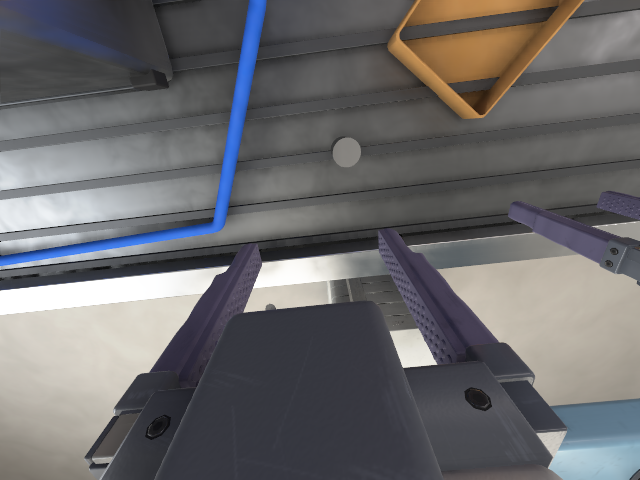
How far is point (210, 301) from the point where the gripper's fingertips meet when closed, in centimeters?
7.9

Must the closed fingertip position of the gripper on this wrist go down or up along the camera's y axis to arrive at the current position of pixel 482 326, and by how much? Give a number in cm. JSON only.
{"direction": "down", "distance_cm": 2.3}

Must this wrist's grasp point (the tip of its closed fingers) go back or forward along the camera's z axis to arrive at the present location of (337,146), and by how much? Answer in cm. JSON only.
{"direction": "forward", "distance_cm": 21.1}

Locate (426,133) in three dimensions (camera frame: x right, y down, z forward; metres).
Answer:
(0.185, -0.185, 0.430)

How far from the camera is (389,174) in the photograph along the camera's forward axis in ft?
1.502

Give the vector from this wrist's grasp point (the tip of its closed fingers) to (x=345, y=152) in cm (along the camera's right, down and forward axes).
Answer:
(4.0, -14.1, 21.5)

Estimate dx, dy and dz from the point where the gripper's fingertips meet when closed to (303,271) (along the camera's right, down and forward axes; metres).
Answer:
(-0.032, 0.057, 0.315)

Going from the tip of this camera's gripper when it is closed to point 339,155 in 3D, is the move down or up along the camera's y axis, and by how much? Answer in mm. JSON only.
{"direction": "up", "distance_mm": 137}

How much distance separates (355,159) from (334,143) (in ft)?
0.146

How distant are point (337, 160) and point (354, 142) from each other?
3.7cm

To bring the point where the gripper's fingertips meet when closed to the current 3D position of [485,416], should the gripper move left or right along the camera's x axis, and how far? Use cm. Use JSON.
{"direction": "right", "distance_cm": 3.3}

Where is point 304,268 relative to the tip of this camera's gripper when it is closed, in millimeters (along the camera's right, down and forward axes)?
(-29, 50, 312)

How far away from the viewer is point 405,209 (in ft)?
1.596

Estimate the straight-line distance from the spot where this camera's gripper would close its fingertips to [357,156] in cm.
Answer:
26.3

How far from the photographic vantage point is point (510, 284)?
5.241 ft

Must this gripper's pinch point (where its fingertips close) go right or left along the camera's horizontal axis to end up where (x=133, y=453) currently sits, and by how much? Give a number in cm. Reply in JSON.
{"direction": "left", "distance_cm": 3.6}

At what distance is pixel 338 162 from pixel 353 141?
38 millimetres

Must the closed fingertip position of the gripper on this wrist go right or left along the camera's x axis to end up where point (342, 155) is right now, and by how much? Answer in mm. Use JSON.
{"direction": "right", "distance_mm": 36}

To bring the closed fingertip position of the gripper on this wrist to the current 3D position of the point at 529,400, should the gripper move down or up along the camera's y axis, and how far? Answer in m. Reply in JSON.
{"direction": "down", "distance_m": 0.033}

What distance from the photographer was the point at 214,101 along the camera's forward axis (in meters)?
0.404
